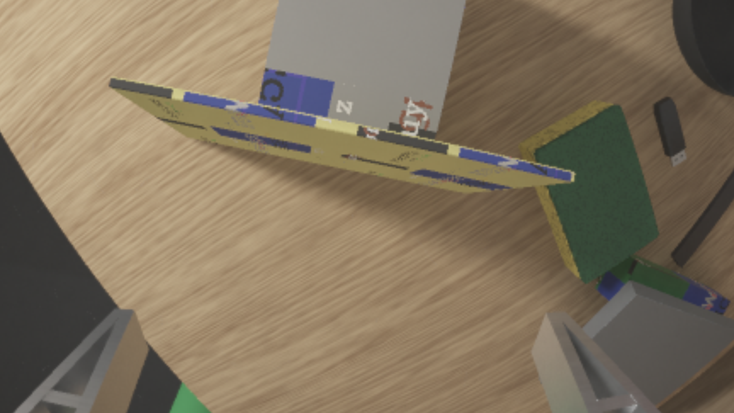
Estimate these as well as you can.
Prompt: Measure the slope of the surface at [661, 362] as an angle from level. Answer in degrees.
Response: Roughly 21°

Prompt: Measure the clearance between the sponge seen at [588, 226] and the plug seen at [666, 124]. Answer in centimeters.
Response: Roughly 4 cm

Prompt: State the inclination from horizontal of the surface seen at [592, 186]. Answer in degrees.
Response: Roughly 0°

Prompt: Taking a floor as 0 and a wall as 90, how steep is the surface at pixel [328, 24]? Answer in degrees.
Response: Roughly 0°

